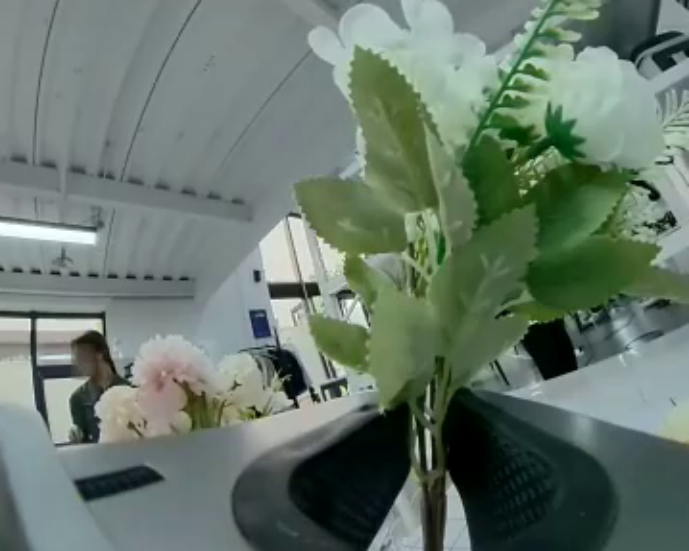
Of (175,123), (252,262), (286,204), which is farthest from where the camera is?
(252,262)

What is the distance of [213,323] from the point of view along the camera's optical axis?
417.6 centimetres

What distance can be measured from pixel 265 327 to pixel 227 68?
3.732 m

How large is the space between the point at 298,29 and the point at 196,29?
0.600m

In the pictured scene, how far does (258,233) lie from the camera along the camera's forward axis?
10.278 ft

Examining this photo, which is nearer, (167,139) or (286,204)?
(167,139)

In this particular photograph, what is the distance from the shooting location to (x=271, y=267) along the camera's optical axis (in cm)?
546.1

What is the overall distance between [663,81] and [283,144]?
8.104 ft

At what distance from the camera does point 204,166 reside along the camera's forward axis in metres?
2.345

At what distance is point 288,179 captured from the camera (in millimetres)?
2687

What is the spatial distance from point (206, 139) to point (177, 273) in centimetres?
232.0

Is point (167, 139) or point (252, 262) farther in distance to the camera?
point (252, 262)

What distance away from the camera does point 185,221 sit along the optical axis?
2936 millimetres

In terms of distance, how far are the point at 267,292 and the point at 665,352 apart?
16.335 feet

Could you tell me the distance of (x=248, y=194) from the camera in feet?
9.292

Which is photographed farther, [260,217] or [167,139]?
[260,217]

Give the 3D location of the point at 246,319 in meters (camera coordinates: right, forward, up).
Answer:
(-1.500, 4.533, -0.673)

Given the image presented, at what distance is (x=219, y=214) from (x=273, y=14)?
6.074 ft

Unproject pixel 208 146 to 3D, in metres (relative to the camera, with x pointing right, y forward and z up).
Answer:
(-1.117, 2.173, 0.972)

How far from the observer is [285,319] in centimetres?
528.5

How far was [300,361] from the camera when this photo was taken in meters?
4.585

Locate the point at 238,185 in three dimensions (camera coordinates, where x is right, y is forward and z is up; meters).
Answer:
(-1.008, 2.671, 0.813)

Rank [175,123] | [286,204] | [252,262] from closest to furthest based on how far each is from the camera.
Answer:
1. [175,123]
2. [286,204]
3. [252,262]
